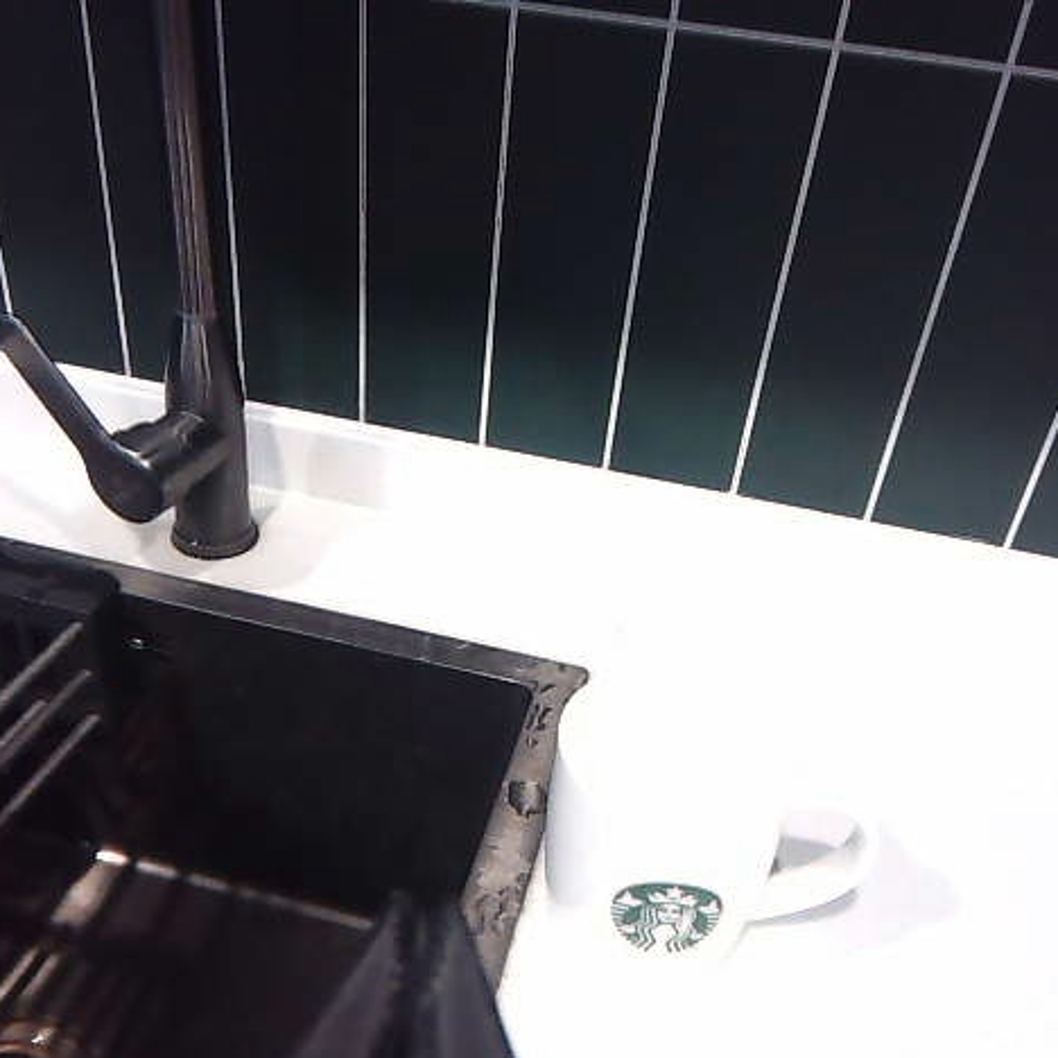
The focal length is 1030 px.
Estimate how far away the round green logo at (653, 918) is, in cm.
35.9
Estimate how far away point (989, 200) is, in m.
0.498
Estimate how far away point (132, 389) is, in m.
0.655
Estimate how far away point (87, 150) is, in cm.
59.0
